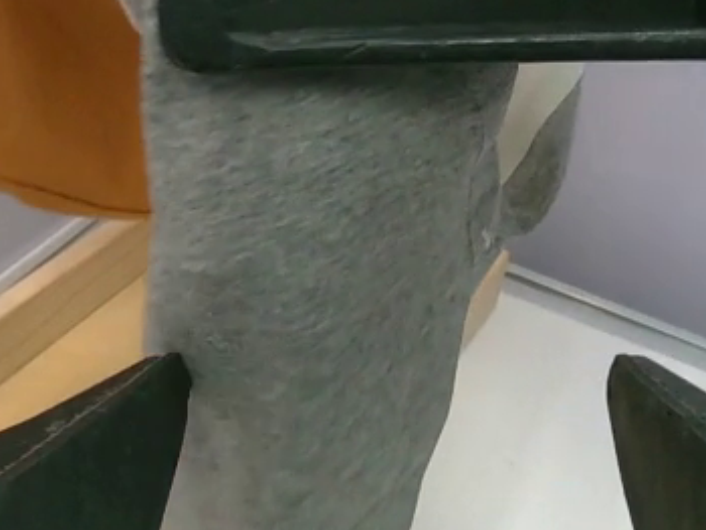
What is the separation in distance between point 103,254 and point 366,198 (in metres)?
0.438

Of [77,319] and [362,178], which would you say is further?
[77,319]

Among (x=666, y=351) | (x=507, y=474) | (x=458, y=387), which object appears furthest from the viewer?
(x=666, y=351)

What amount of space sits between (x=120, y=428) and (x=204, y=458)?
0.030m

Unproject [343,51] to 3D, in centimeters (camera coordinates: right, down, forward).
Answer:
(-0.1, -2.8, 10.7)

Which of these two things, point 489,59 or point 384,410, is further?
point 384,410

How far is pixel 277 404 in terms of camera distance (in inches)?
5.40

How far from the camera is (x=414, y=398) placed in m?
0.149

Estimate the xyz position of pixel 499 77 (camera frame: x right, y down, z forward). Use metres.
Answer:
(0.024, -0.030, 0.126)

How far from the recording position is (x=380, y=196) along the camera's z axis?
0.125m

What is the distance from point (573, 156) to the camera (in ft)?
1.890

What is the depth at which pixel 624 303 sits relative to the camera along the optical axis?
0.621 metres

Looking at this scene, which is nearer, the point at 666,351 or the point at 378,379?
the point at 378,379

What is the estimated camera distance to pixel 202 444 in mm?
147

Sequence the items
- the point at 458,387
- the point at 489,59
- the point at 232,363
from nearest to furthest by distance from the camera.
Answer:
1. the point at 489,59
2. the point at 232,363
3. the point at 458,387

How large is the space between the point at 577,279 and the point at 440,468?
23.5 centimetres

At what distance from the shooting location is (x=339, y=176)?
0.398 ft

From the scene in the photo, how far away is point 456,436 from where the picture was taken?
0.489 m

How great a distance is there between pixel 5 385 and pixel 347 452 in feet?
1.340

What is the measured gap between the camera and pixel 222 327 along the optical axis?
0.132 m

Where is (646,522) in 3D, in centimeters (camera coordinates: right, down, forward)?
(4.7, 4.1, 12.1)

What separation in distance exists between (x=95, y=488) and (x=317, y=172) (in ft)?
0.180

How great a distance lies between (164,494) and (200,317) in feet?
0.109
